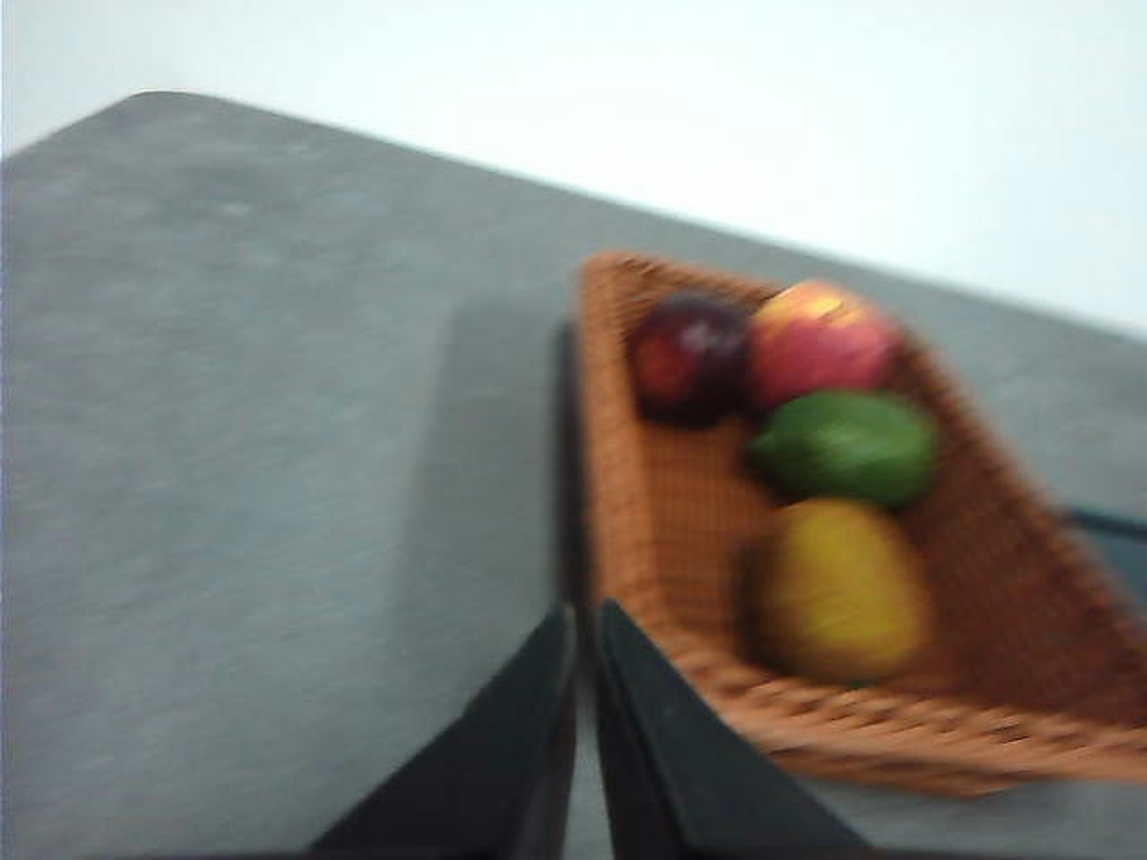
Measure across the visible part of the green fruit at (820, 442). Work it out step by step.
Physical size ≈ 8.0 cm
Edge pixels: (756, 434), (936, 457)
Size in the image = √((936 - 756)² + (457 - 434)²) = 181 px
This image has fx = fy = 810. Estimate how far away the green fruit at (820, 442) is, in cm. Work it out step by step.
Distance from the camera = focal length × physical size / size in the image = 810 × 8.0 / 181 = 35.8 cm
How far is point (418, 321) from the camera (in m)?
0.453
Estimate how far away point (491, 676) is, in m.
0.268
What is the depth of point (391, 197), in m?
0.594
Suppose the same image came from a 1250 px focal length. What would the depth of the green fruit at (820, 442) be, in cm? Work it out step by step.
Distance from the camera = focal length × physical size / size in the image = 1250 × 8.0 / 181 = 55.2 cm
